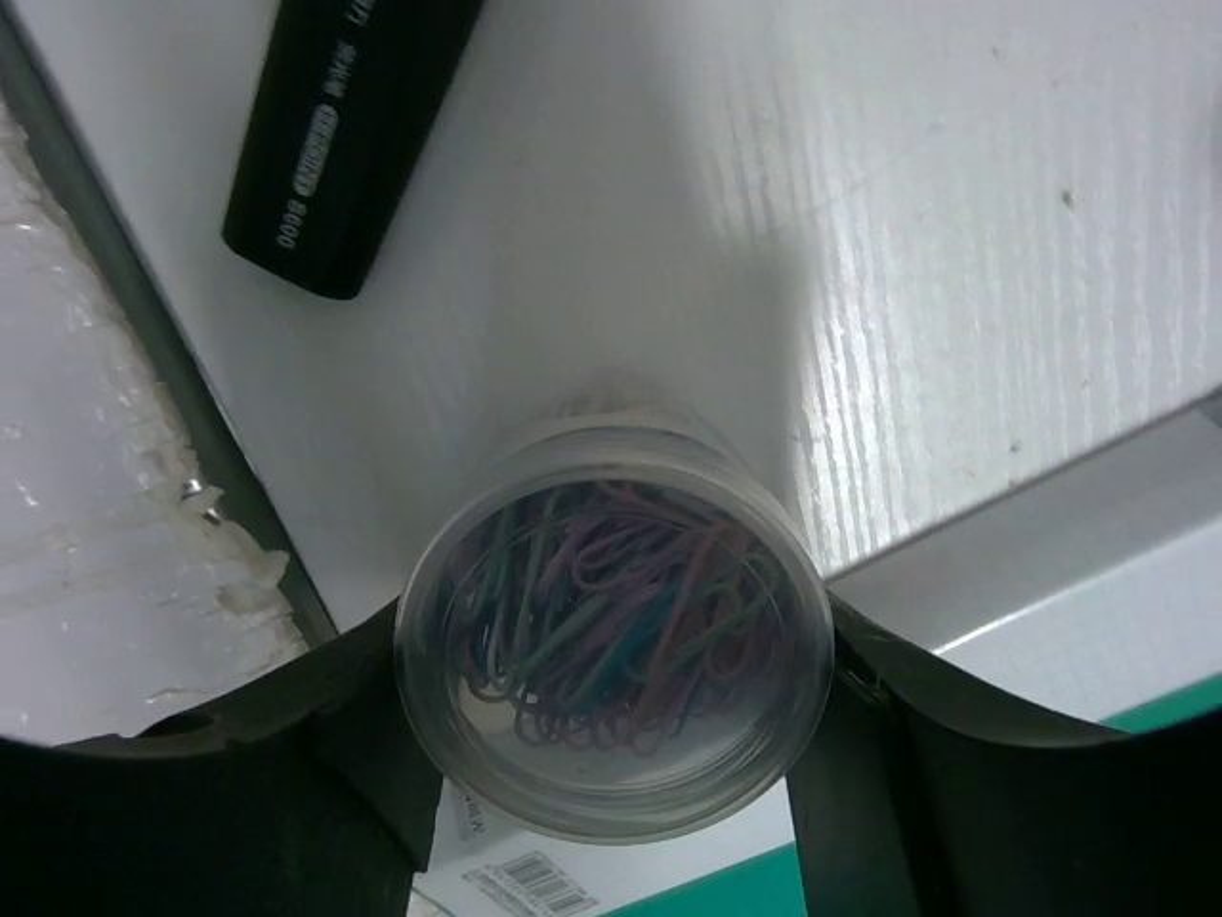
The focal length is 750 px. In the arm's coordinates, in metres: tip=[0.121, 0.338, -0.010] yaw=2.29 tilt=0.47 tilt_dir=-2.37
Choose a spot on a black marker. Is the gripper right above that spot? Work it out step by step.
Black marker: at (354, 125)
Spot straight below the gripper: (610, 581)
Gap right in the image ≈ -0.037 m
Gap up in the image ≈ 0.083 m
Image right, in the arm's axes = (cos(yaw), sin(yaw)) = (cos(2.29), sin(2.29)) = (-0.659, 0.752)
Image up, in the arm's axes = (-sin(yaw), cos(yaw)) = (-0.752, -0.659)
Move = gap right · image right + gap up · image up = -0.037 · (-0.659, 0.752) + 0.083 · (-0.752, -0.659) = (-0.038, -0.083) m
New position = tip + move = (0.121, 0.338) + (-0.038, -0.083) = (0.083, 0.255) m
Length of the move = √((-0.038)² + (-0.083)²) = 0.091 m
Lined up (within 0.02 m)? 0.091 ≥ 0.02, so no
